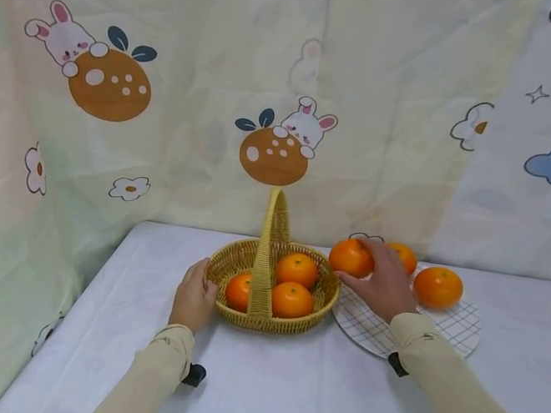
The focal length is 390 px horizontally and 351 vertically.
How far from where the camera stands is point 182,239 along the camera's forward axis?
850 millimetres

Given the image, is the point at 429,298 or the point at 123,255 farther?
the point at 123,255

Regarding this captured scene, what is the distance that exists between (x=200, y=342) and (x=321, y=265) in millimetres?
274

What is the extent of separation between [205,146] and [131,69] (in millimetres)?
204

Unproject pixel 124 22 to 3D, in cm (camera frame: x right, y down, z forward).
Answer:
(-22.8, -30.7, 57.2)

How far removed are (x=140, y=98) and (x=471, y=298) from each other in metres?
0.714

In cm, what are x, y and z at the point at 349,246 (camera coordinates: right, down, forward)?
(12.0, 7.5, 66.0)

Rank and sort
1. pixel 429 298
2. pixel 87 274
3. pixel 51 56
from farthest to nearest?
pixel 87 274 → pixel 429 298 → pixel 51 56

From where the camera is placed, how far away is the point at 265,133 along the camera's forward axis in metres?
0.706

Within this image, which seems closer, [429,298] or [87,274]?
[429,298]

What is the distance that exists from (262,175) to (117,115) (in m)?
0.293

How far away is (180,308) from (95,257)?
343mm

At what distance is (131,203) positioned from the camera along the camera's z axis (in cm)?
85.1

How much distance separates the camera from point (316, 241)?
2.797 ft

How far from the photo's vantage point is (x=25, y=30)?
21.12 inches

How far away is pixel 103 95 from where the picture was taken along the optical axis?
63.2cm

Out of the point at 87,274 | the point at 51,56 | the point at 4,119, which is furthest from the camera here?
the point at 87,274

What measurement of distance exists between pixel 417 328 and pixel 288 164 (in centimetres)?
37.2

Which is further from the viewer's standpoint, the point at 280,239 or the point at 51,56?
the point at 280,239

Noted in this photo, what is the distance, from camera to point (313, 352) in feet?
2.168

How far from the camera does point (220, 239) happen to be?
0.875m

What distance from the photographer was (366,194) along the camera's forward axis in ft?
2.460

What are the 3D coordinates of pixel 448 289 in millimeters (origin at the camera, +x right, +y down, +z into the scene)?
(295, 160, 701)
